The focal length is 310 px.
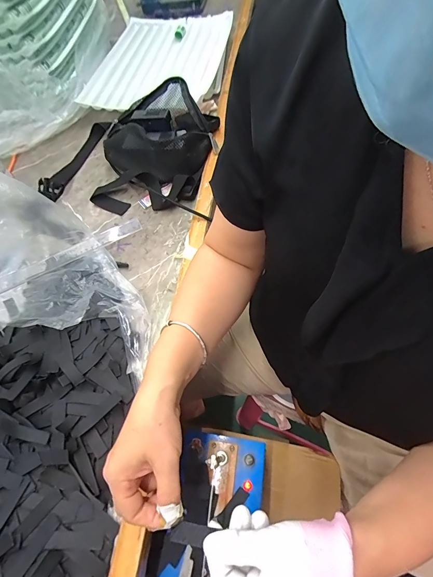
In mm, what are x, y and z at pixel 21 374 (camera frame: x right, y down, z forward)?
(-266, 117, 415)

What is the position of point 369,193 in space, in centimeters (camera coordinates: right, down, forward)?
(10.0, -6.2, 20.0)

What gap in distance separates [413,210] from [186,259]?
0.339 m

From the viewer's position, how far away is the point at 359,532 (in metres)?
0.247

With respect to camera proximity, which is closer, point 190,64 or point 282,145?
point 282,145

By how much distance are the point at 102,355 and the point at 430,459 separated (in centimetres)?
39.9

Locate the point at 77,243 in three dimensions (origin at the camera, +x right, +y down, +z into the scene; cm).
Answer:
(-24.9, -8.2, 54.8)

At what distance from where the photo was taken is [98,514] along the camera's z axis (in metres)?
0.340

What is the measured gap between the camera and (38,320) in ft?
1.471

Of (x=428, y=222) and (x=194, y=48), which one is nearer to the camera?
(x=428, y=222)

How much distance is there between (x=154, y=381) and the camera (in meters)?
0.294

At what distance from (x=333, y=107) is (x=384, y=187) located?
2.37 inches

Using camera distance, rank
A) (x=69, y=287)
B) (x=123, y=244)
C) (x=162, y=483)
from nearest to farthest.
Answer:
(x=162, y=483) < (x=69, y=287) < (x=123, y=244)

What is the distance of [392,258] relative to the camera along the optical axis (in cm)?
20.5

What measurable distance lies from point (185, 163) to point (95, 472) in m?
0.534

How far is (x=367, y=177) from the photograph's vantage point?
0.197m

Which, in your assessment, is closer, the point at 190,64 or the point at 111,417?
the point at 111,417

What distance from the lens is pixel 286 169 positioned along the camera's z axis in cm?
23.1

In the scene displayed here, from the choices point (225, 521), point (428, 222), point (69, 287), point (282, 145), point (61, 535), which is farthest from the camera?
point (69, 287)

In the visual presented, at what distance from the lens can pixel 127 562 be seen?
1.005ft

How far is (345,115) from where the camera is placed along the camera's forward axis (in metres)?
0.191

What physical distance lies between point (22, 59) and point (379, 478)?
3.465 feet

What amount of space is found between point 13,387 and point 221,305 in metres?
0.294
